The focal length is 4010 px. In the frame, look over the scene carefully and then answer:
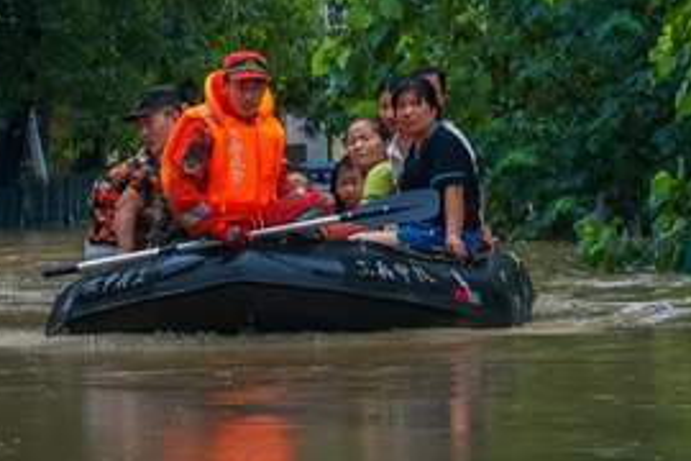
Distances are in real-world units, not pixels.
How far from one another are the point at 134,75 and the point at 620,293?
2893cm

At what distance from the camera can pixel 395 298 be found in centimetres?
2751

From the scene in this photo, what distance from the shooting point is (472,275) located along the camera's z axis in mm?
28246

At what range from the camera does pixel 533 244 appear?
4817cm

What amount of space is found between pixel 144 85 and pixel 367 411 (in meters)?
45.4

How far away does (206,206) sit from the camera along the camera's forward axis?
27809 mm

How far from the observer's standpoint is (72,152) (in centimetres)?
7397

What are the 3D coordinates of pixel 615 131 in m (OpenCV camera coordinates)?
(3.00, -1.10, 44.63)

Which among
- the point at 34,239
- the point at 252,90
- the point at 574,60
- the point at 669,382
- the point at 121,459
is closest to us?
the point at 121,459

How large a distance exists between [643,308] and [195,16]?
32.9 metres

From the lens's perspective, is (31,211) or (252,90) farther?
(31,211)

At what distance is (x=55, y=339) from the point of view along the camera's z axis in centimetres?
2766

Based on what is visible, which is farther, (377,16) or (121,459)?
(377,16)

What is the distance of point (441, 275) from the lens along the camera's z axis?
27854 mm

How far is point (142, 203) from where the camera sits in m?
29.2

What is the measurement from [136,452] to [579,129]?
2788 centimetres

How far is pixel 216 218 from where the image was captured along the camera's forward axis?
27842 mm

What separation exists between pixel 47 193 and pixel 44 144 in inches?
365

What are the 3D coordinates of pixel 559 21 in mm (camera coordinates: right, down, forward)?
(2336, -2280, 43858)

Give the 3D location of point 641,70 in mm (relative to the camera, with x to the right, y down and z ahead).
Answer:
(3252, -1760, 44151)

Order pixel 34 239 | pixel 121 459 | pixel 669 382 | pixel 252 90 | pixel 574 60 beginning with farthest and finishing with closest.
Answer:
pixel 34 239
pixel 574 60
pixel 252 90
pixel 669 382
pixel 121 459

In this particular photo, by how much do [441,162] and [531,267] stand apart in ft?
46.0
